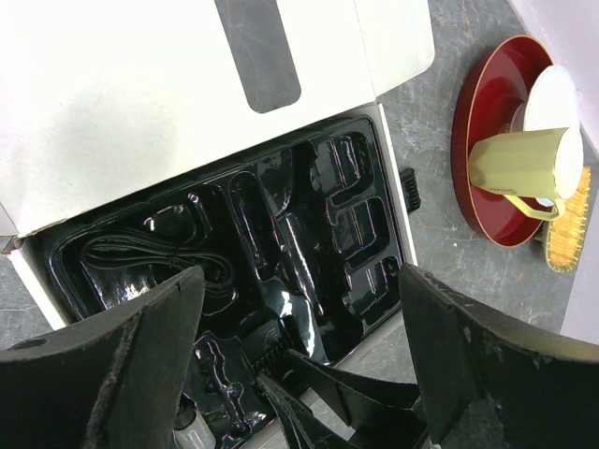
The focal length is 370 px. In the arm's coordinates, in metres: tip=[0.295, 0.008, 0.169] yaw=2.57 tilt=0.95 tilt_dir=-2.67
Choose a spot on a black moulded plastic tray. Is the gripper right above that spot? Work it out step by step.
Black moulded plastic tray: at (296, 210)
Where the gripper would land: (196, 239)
Error right in the image ≈ 0.083 m
Error up in the image ≈ 0.018 m
Image right, in the arm's axes = (cos(yaw), sin(yaw)) = (cos(2.57), sin(2.57)) = (-0.841, 0.541)
Image up, in the arm's axes = (-sin(yaw), cos(yaw)) = (-0.541, -0.841)
Move = error right * image right + error up * image up = 0.083 * (-0.841, 0.541) + 0.018 * (-0.541, -0.841) = (-0.080, 0.030) m
Target = tip + move = (0.295, 0.008) + (-0.080, 0.030) = (0.215, 0.038) m
Length of the move = sqrt((-0.080)^2 + 0.030^2) = 0.085 m
Lined up (within 0.02 m)? 0.085 >= 0.02, so no
